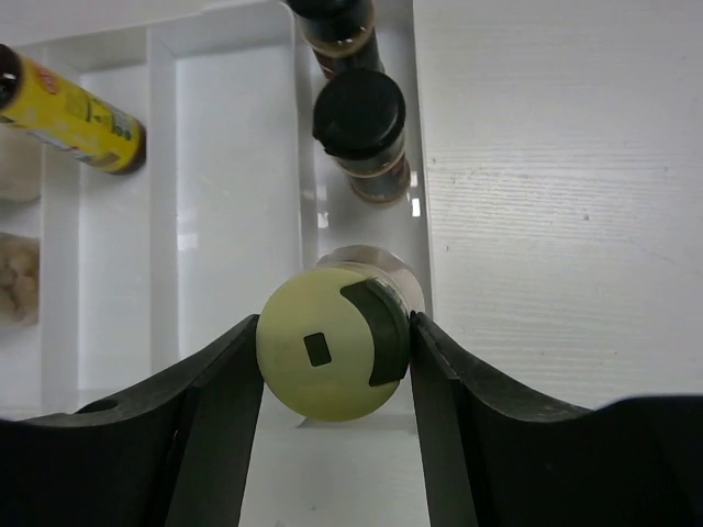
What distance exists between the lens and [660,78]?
0.269 m

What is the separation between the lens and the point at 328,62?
9.29 inches

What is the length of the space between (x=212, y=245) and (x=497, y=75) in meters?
0.222

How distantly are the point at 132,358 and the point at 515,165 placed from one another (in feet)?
0.953

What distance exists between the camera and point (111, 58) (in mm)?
317

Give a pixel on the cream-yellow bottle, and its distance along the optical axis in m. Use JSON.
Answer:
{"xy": [330, 349], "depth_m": 0.129}

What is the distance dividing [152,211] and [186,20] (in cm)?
12.8

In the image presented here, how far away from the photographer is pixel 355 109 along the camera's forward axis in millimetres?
184

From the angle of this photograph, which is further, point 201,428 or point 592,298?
point 592,298

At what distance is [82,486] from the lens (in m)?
0.054

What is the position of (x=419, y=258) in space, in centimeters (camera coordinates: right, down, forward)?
(4.2, -0.5, 27.9)

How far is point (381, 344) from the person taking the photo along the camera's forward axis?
0.418 feet

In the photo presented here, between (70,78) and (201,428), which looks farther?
(70,78)

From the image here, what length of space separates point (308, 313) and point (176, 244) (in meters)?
0.208

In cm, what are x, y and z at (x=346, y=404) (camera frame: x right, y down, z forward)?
(-0.2, 4.1, 12.9)

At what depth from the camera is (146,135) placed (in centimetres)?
30.9

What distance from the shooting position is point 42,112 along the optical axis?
23.0cm

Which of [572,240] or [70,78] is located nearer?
[572,240]
